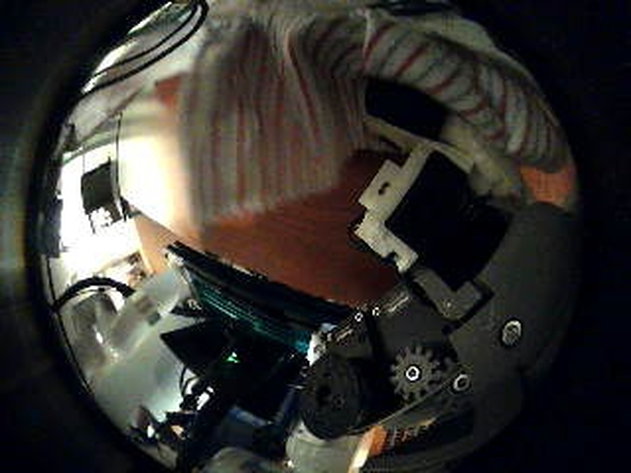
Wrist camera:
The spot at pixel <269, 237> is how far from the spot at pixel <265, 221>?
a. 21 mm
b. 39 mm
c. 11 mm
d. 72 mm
c.

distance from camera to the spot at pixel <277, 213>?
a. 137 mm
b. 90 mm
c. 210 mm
b.

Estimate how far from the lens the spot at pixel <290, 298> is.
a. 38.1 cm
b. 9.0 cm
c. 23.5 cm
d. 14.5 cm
c.

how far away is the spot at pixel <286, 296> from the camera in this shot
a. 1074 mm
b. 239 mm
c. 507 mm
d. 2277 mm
b.

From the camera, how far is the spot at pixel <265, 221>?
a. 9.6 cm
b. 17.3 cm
a.

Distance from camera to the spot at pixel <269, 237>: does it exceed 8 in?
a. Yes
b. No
b.

